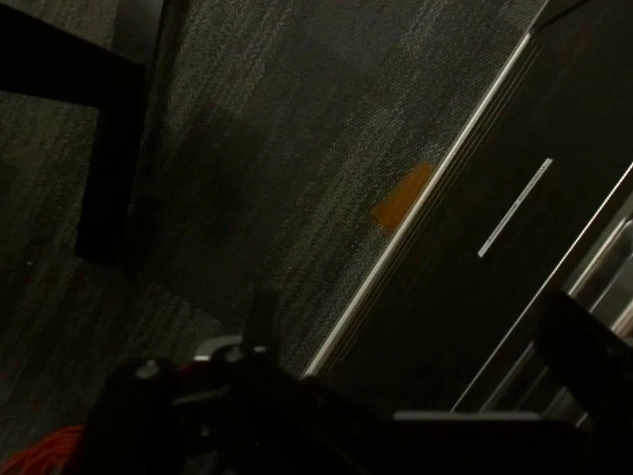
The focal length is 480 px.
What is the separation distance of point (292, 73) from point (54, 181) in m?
0.47

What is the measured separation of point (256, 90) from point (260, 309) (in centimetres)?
74.6

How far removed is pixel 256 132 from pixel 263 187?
0.10 metres

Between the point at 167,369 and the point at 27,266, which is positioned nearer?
the point at 167,369

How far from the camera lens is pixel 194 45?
0.82m

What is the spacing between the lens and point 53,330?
0.94m

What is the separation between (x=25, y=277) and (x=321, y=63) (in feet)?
2.22

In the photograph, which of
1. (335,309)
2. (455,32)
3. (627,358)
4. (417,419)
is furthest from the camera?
(335,309)

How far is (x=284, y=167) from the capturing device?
854mm

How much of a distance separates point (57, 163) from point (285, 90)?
0.43 m

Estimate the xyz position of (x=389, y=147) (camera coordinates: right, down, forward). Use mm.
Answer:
(126, -156, 838)

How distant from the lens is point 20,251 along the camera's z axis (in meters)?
0.91

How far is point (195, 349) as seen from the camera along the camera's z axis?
933mm

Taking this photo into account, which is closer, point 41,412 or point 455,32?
point 455,32

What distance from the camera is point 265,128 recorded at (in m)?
0.84

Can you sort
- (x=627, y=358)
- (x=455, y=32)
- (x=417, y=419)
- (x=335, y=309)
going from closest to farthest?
1. (x=417, y=419)
2. (x=627, y=358)
3. (x=455, y=32)
4. (x=335, y=309)

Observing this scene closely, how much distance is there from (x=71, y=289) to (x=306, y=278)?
44.7 centimetres

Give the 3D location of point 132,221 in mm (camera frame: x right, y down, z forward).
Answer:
(-336, -29, 884)

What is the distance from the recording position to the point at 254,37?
81.5 centimetres

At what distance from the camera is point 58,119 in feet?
2.81

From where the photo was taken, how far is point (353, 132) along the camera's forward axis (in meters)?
0.84

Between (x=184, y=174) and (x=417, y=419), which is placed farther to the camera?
(x=184, y=174)

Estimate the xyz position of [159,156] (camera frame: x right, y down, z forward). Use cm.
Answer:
(-27.8, -14.4, 85.8)
